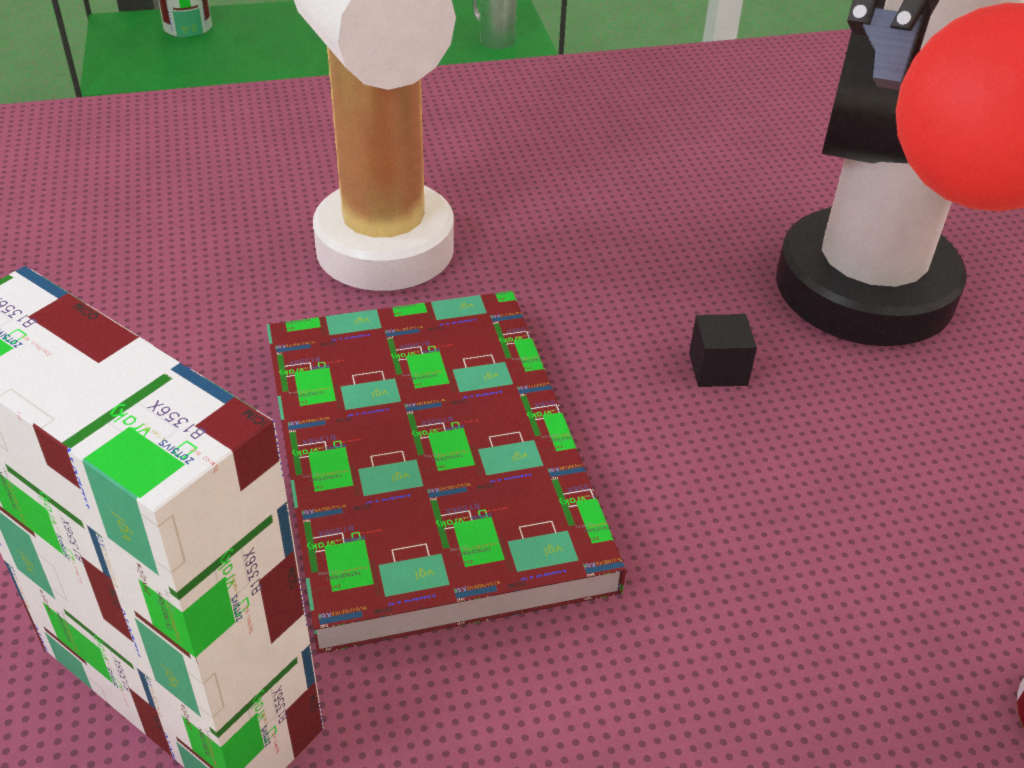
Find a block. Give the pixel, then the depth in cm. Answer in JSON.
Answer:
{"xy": [722, 350], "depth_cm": 74.4}

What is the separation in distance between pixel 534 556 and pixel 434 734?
111 millimetres

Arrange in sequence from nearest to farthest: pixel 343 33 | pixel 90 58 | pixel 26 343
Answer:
pixel 26 343 < pixel 343 33 < pixel 90 58

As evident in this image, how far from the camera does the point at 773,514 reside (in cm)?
68.6

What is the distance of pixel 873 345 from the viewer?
2.628ft

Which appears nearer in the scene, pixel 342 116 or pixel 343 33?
pixel 343 33

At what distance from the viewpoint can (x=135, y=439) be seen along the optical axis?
0.414 m

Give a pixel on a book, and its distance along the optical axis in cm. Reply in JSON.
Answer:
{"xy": [433, 472], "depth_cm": 67.3}

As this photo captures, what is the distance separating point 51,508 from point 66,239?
0.460m

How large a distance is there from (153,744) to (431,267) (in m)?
0.390

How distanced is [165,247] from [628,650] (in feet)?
1.558

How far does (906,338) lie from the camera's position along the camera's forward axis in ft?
2.603

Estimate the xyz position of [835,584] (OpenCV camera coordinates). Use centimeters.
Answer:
(18.3, 11.4, 65.0)

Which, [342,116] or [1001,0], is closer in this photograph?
[1001,0]

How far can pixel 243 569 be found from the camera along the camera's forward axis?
1.480ft

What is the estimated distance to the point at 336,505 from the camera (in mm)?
652

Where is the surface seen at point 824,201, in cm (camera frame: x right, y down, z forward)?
(25.4, -14.8, 93.1)

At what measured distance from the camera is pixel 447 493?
0.661 meters

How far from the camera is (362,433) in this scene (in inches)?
27.34
